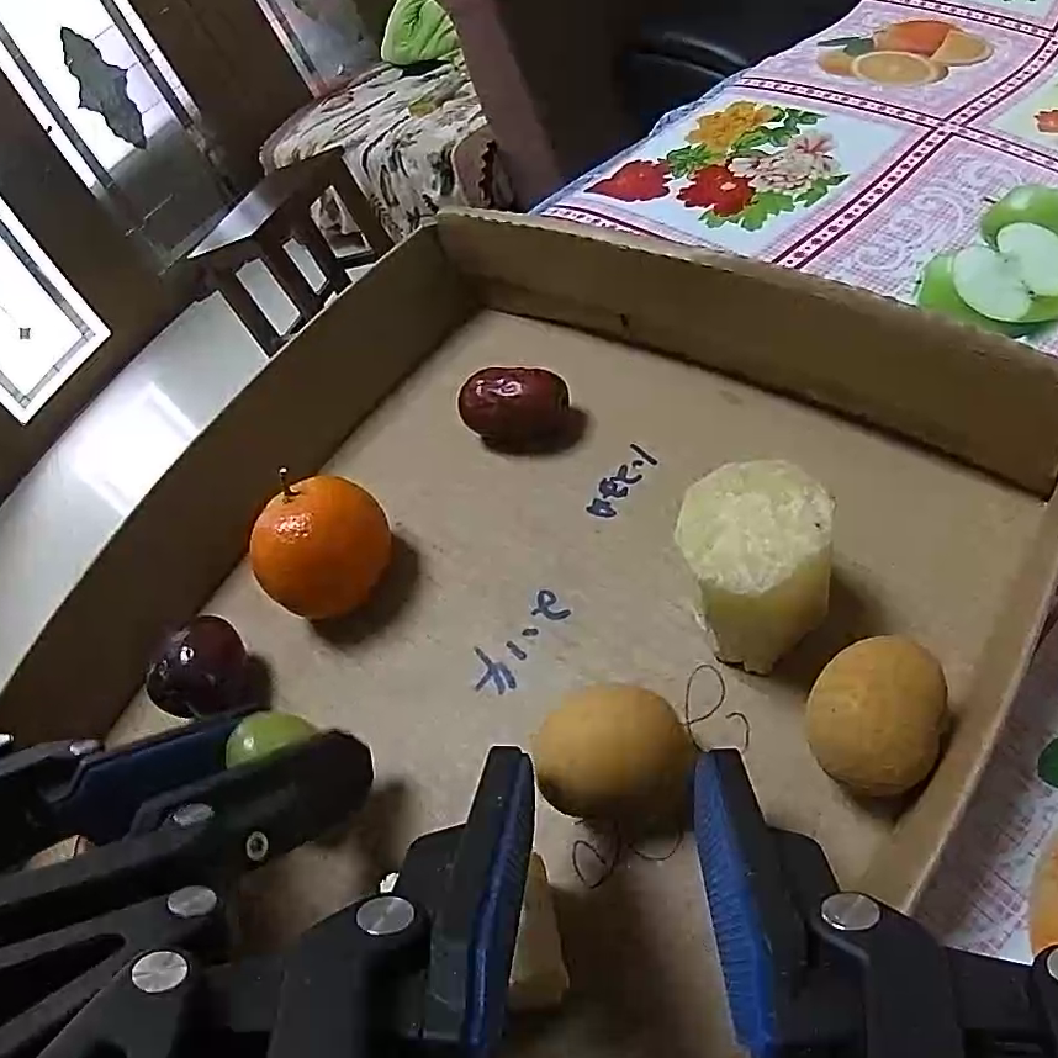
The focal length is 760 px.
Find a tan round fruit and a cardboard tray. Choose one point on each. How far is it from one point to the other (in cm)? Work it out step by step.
Tan round fruit: at (612, 747), depth ≈ 12.7 cm
Cardboard tray: at (834, 306), depth ≈ 15.7 cm
Difference across the image ≈ 10.2 cm
Depth difference = 15.7 - 12.7 = 3.0 cm
Straight-line distance = √(difference across the image² + depth difference²) = √(10.2² + 3.0²) = 10.6 cm
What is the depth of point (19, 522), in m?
2.160
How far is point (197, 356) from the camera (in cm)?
224.6
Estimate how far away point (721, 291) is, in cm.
17.7
